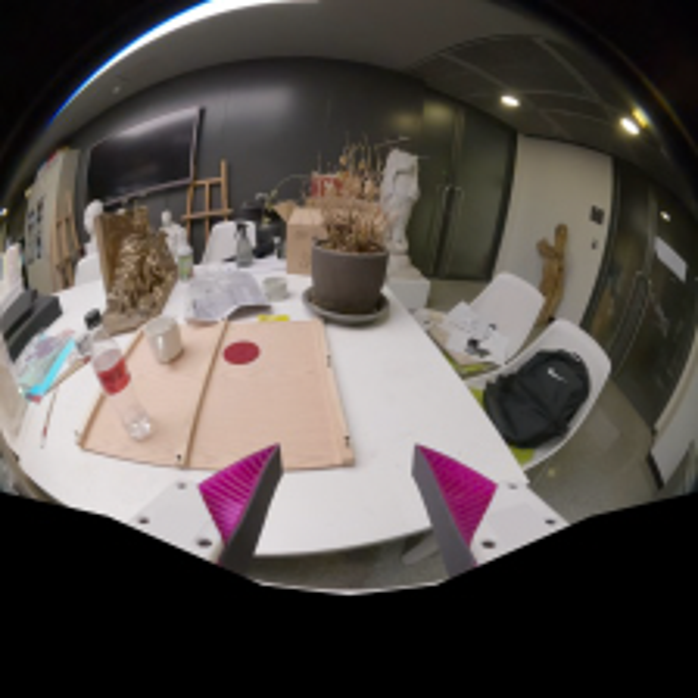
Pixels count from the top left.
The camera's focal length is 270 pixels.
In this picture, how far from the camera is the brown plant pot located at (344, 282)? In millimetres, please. 709 mm
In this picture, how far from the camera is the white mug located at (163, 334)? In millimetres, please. 500 mm
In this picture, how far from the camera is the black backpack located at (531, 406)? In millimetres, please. 808 mm
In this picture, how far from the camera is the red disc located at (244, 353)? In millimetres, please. 609 mm
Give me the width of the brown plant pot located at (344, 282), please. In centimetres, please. 19.1 cm
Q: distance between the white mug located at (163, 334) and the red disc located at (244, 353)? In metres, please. 0.203 m
